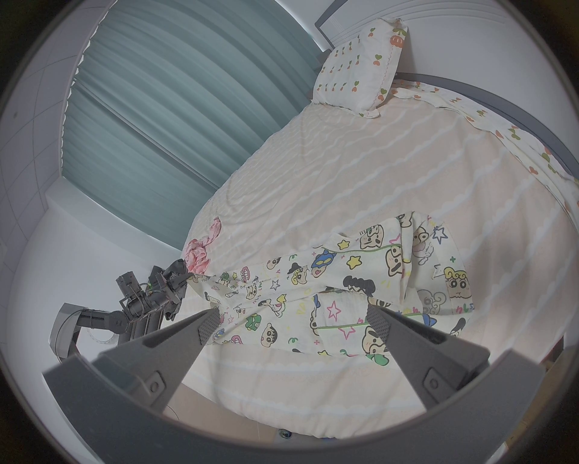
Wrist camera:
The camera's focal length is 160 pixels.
As the crow flies, the surface at [251, 224] to the surface at [227, 311] is 302 millimetres.
The distance between the lens and the surface at [227, 311] is 383 millimetres.
The range from the camera to the surface at [209, 228] is 877 millimetres.
The surface at [251, 224] is at a depth of 556 millimetres.
